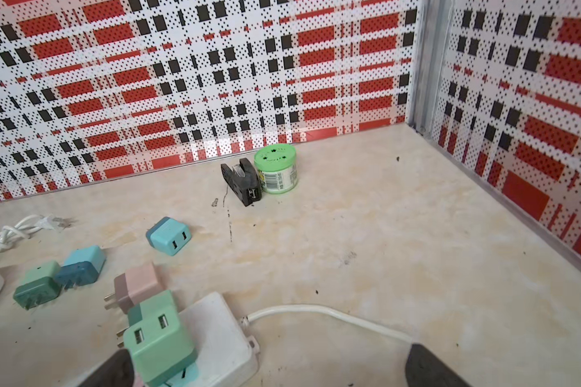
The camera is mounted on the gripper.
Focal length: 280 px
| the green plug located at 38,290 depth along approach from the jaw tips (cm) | 20 |
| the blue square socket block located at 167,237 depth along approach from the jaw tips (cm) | 25 |
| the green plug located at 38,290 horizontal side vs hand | left |
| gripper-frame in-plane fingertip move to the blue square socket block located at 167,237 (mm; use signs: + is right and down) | (-128, 109) |
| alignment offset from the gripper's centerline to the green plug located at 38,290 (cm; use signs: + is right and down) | (-28, 15) |
